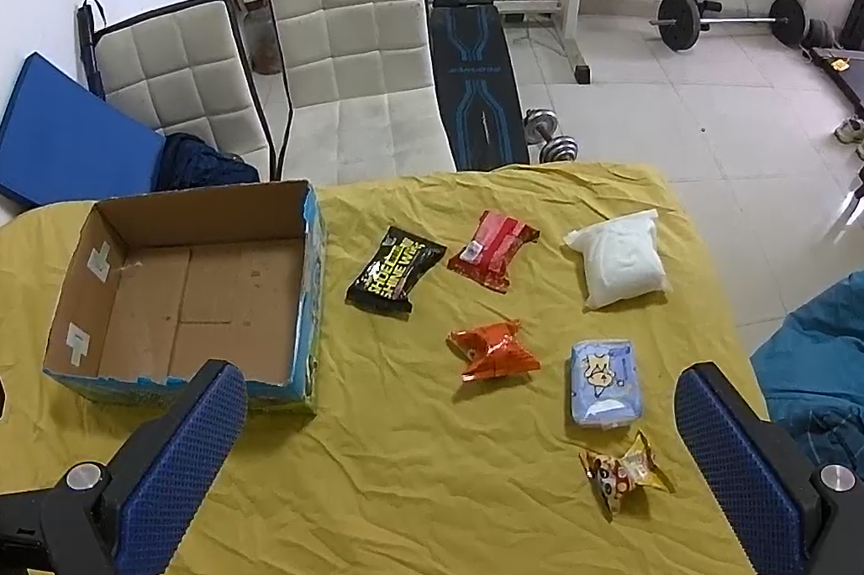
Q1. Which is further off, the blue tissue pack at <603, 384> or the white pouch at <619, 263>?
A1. white pouch

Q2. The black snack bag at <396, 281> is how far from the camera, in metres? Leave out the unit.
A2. 0.640

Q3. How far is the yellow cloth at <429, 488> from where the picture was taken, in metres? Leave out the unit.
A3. 0.492

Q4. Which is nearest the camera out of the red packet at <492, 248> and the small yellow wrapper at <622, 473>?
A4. small yellow wrapper

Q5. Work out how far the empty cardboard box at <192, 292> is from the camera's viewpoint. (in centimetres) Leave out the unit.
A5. 62.8

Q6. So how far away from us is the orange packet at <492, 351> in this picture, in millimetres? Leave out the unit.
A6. 547

